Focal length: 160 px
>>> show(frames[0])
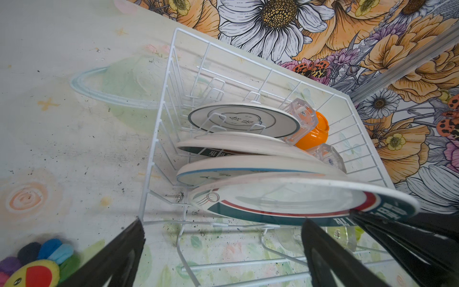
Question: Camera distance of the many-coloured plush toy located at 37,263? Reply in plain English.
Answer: Roughly 16.9 cm from the viewpoint.

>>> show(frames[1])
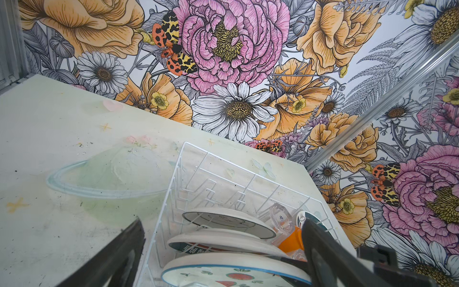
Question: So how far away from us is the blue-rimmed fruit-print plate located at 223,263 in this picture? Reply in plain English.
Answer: 15.9 cm from the camera.

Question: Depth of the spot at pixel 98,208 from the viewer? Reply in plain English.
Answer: Somewhere near 30.6 cm.

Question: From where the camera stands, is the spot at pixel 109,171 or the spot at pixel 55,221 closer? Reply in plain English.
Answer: Looks like the spot at pixel 55,221.

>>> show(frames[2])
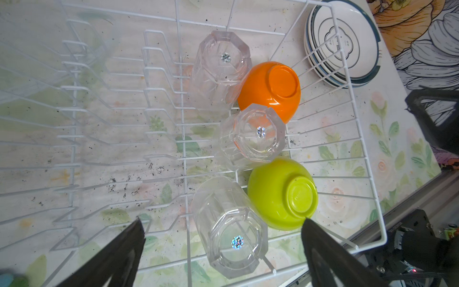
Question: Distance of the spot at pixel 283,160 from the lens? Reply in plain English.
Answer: About 24.9 cm from the camera.

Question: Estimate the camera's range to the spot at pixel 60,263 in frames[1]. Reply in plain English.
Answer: I'd say 23.7 cm.

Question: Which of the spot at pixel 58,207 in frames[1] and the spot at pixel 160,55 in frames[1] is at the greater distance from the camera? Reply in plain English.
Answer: The farther one is the spot at pixel 160,55 in frames[1].

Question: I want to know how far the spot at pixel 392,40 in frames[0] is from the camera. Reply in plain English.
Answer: It's 56.5 cm away.

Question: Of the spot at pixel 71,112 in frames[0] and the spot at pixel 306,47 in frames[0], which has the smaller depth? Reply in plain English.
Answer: Closer: the spot at pixel 71,112 in frames[0]

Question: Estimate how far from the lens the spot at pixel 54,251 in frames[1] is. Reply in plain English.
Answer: The depth is 24.2 cm.

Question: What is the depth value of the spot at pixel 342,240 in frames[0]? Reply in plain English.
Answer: 23.4 cm or so.

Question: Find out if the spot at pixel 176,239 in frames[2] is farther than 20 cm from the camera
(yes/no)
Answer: Yes.

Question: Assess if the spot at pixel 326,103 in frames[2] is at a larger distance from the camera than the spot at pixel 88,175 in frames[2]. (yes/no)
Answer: Yes.

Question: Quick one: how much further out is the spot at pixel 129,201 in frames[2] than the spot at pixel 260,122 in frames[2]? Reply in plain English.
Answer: It's 5.2 cm deeper.

